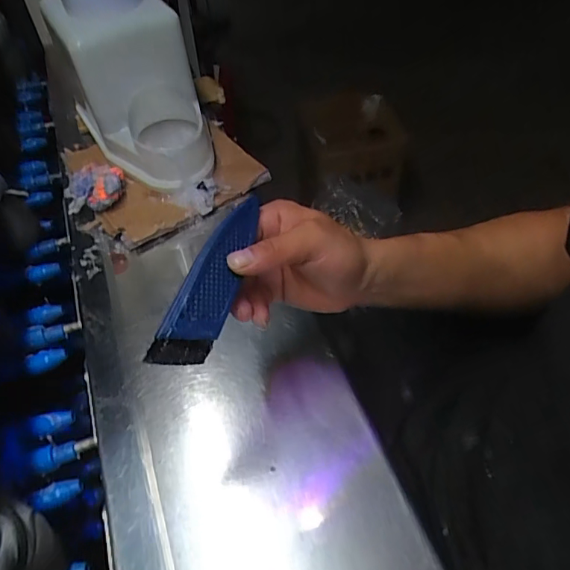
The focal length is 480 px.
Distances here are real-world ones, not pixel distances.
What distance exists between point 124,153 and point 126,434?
1.154 feet

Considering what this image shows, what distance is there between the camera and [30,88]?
854 mm

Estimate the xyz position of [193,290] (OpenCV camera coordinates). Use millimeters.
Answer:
(-58, 4, 307)

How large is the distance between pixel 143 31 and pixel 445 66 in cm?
113.9

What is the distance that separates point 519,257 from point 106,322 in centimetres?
39.7

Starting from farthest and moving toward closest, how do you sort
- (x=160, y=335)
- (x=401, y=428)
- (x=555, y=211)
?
(x=401, y=428) > (x=555, y=211) > (x=160, y=335)

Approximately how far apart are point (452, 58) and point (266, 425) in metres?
1.357

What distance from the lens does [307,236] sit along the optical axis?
330 millimetres

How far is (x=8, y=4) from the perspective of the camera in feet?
3.266

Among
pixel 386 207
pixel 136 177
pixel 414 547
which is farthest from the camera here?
pixel 386 207

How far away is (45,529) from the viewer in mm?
368

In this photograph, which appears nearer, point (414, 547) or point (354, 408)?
point (414, 547)

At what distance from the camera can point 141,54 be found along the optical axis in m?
0.577

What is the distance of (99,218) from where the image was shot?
22.64 inches

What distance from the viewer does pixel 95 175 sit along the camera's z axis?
1.875 feet

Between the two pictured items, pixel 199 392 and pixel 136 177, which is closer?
pixel 199 392

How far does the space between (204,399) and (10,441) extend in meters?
0.195

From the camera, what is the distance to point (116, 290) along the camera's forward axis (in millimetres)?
519

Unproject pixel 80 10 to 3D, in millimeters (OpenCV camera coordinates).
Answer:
(-222, -297, 520)

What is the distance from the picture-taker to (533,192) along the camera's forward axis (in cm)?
154.2

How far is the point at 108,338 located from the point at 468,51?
1.345 metres

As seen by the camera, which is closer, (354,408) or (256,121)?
(354,408)

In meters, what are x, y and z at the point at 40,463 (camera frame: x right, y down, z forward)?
(-0.220, 0.161, 0.432)
